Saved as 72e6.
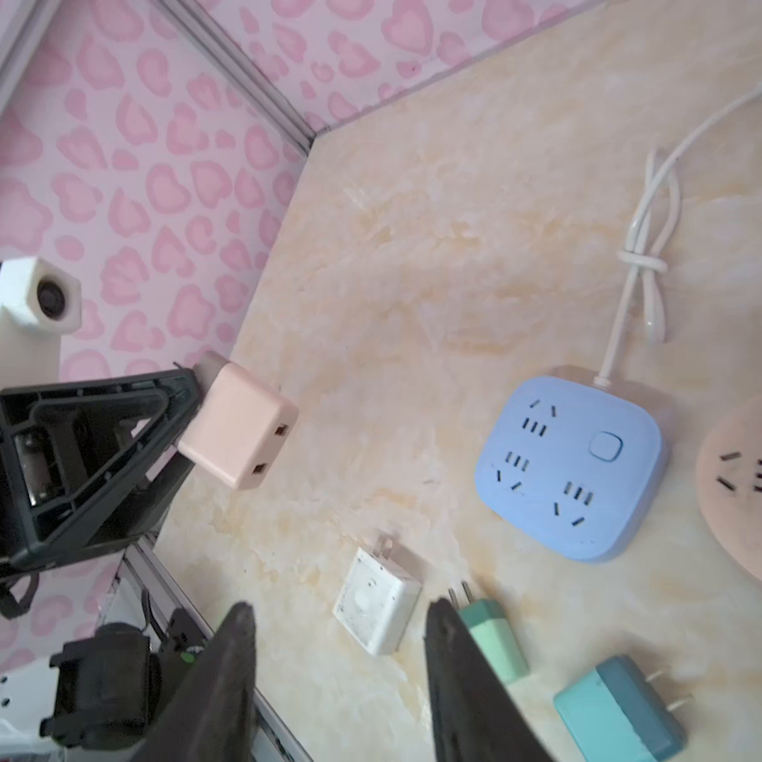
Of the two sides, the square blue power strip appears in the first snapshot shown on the right.
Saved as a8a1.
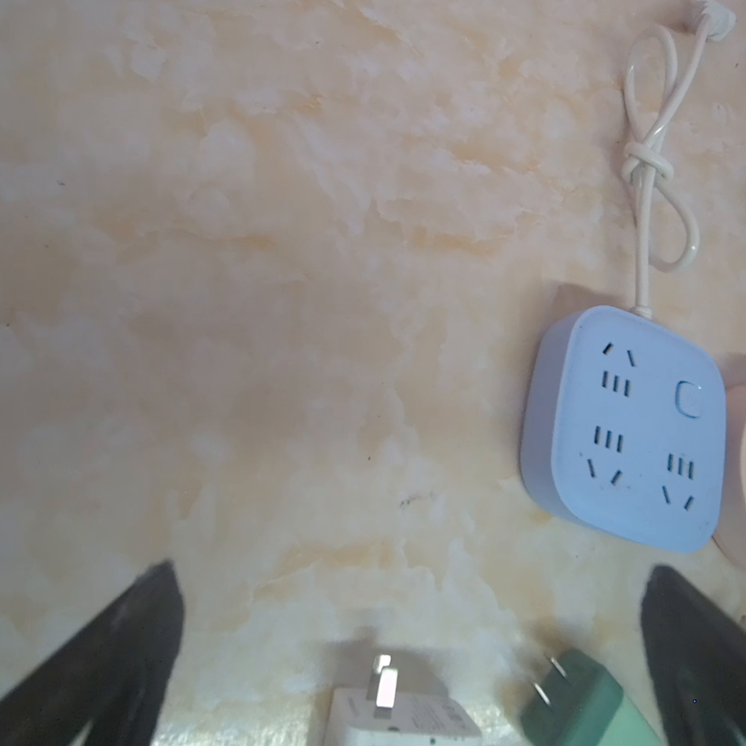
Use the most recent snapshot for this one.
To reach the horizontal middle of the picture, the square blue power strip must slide left.
